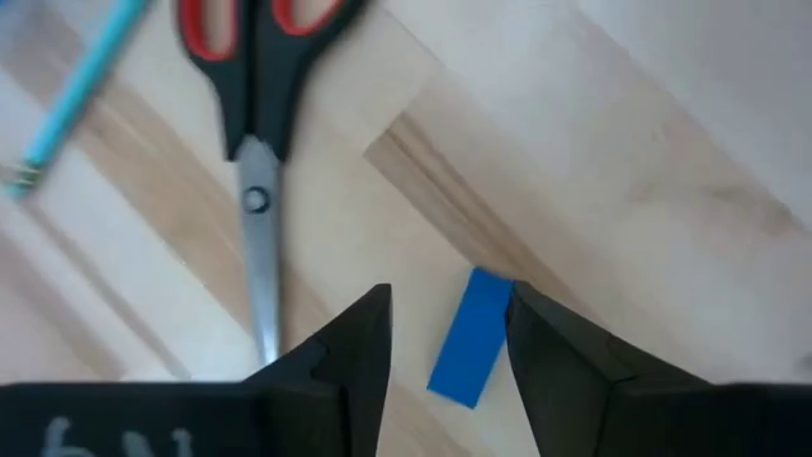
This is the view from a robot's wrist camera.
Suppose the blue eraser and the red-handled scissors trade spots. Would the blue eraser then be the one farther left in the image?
Yes.
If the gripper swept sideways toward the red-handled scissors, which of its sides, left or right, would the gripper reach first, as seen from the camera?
Right.
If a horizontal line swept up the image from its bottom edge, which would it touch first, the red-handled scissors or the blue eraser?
The blue eraser.
